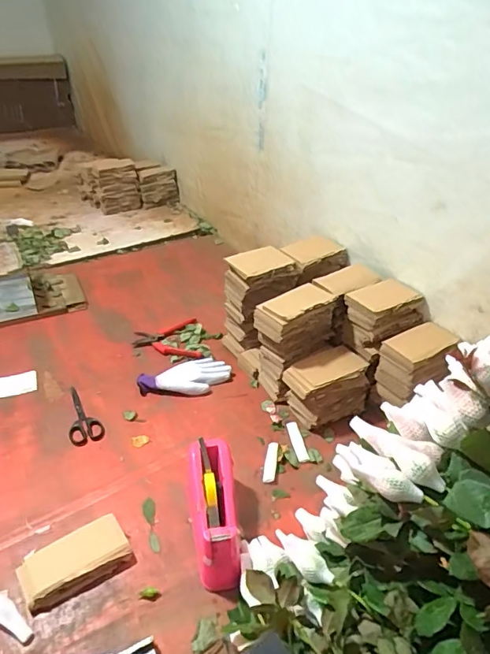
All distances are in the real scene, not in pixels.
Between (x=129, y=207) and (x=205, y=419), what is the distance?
1.04m

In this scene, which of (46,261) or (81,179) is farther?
(81,179)

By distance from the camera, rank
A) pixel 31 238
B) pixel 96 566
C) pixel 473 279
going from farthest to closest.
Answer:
pixel 31 238, pixel 473 279, pixel 96 566

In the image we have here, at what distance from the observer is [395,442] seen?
0.57 m

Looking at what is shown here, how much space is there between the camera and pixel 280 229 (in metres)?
1.27

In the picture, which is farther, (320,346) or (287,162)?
(287,162)

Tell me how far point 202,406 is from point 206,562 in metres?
0.36

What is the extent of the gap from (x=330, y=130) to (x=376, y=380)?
2.009 feet

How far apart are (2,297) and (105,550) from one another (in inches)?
32.31

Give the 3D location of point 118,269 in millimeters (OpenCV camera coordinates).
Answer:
(-374, -171, 1417)

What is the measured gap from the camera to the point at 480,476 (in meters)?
0.49

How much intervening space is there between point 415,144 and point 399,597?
780 millimetres

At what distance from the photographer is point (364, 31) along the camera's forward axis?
3.711 ft

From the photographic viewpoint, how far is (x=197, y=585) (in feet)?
2.33

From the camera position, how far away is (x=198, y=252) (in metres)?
1.56

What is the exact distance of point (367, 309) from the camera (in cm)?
96.0

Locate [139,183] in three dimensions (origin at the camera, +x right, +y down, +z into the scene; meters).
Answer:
(-0.373, -0.507, 1.698)

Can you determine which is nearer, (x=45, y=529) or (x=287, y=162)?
(x=45, y=529)

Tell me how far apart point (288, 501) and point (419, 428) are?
0.35 meters

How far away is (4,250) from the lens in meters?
1.50

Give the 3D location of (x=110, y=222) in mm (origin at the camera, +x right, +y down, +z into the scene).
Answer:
(-458, -356, 1632)

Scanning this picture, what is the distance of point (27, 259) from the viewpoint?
1.47 metres

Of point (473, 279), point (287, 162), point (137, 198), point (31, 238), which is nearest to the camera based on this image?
point (473, 279)
